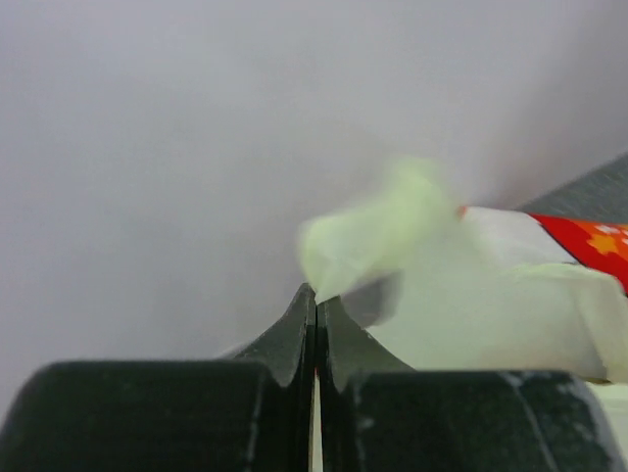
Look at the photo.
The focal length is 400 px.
range to the point at [361, 62] (cm): 29
range to the point at [241, 221] (cm): 36
range to the point at [55, 346] (cm): 39
range to the point at [0, 167] (cm): 25
